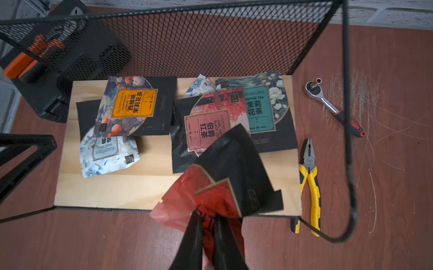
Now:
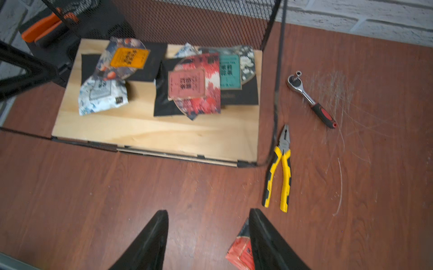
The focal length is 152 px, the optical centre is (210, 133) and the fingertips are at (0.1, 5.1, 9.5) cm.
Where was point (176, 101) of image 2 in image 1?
[198, 152]
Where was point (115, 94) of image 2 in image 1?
[124, 152]
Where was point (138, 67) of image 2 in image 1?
[146, 115]
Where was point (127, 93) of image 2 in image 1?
[137, 147]
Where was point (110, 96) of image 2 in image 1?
[118, 155]
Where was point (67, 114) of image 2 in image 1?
[69, 177]
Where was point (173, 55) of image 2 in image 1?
[185, 92]
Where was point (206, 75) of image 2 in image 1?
[231, 117]
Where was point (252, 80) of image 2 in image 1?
[286, 116]
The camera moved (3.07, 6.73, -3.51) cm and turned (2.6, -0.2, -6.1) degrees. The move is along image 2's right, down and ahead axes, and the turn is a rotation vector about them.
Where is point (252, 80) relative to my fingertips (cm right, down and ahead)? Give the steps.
Match in image 1: (286, 116)
Lens distortion: small
With the camera's turn undone = (286, 116) rotated by (-2.6, 0.2, 6.1) degrees = (287, 131)
Parallax in y = 131 − 80 = 51 px
Pixels from centre = 131 − 133 = -2 px
Depth = (focal length × move down − pixels from centre × move ahead) ÷ parallax = (152 × 6.73 − (-2) × (-3.51)) ÷ 51 = (1022.96 − 7.02) ÷ 51 = 1015.94 ÷ 51 = 19.9 cm
Right of the camera ≈ 5.5 cm
Down from the camera ≈ -6.4 cm
From the fingertips = (right, down, depth) − fingertips = (5.5, -6.4, 19.9) − (0.1, 5.1, 9.5) = (5.4, -11.5, 10.4) cm
Is that point where the fingertips would close? no
